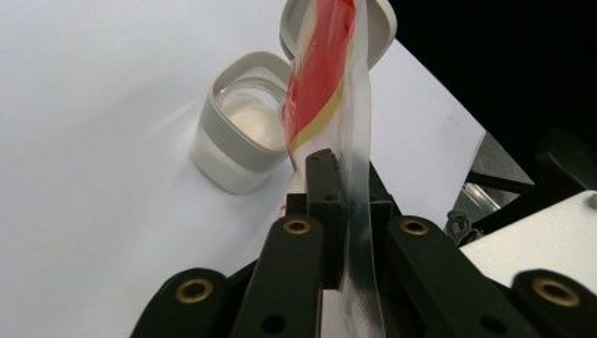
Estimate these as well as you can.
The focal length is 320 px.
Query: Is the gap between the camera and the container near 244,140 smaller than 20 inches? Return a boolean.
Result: true
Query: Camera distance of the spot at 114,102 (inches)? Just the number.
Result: 11.1
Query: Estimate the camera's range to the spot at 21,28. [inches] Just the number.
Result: 10.7
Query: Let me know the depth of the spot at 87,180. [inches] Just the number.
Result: 10.0
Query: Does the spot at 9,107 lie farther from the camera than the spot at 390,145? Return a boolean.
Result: false
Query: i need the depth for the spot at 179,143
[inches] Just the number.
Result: 11.5
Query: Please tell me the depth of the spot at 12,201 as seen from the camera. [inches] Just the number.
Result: 9.0
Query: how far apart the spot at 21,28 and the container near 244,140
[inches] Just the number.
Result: 9.1
